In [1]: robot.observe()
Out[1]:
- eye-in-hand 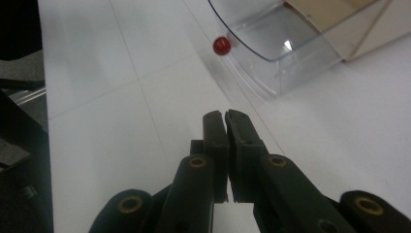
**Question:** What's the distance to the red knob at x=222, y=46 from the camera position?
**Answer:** 18.6cm

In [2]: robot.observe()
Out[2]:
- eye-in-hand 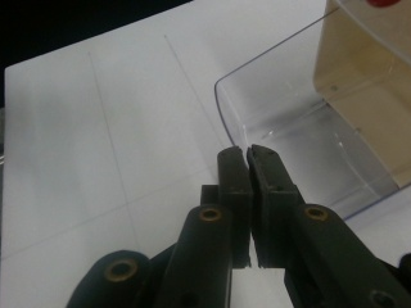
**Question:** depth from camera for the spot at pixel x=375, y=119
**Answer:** 20.6cm

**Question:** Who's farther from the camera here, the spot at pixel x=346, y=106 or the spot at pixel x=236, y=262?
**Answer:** the spot at pixel x=346, y=106

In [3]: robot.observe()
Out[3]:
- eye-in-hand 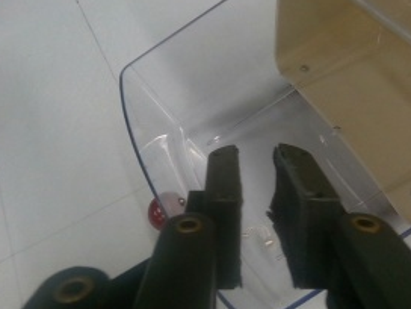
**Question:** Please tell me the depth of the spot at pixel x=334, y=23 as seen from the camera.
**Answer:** 19.3cm

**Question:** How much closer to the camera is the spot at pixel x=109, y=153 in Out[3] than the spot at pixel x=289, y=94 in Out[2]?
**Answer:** 3.6cm

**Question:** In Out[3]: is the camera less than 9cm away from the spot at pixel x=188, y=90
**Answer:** no

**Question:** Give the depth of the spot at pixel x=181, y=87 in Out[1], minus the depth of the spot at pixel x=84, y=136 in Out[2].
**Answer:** -5.8cm

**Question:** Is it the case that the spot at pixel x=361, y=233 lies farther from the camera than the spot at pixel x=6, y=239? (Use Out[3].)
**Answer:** no

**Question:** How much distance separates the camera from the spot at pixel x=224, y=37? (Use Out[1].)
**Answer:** 18.7cm

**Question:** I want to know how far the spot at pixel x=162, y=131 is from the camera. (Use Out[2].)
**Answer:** 26.4cm

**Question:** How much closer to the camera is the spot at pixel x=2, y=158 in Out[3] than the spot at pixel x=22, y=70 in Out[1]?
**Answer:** 101.3cm

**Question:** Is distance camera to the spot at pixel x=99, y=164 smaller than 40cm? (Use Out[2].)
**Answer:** yes

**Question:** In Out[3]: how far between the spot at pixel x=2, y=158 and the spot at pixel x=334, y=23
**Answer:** 22.6cm

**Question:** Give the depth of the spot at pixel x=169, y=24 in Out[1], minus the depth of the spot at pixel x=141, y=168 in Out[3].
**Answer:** 6.4cm

